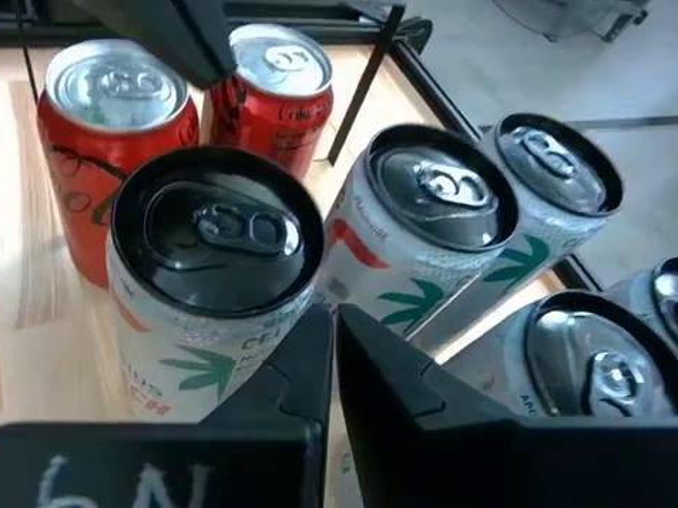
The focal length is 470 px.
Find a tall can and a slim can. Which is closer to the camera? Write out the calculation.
Tall can: pixel (217, 239), depth: about 11.4 cm
Slim can: pixel (422, 218), depth: about 14.0 cm
Comparison: 11.4 < 14.0
Answer: tall can
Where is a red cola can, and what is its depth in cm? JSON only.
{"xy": [274, 100], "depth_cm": 20.8}
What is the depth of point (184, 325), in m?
0.11
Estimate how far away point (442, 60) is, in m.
2.31
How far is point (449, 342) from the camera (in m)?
0.25
